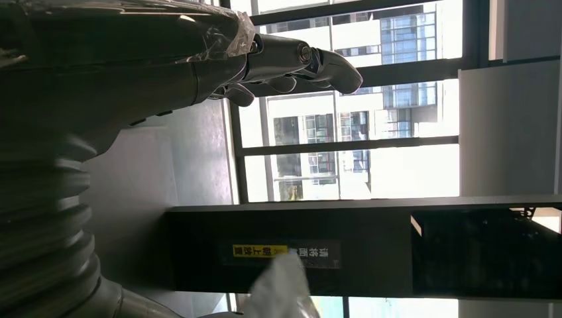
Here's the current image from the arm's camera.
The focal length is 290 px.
1. Tell me the distance from the viewpoint to the point at (x=543, y=267). Use centimetres. Answer in JSON.
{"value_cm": 37.8}
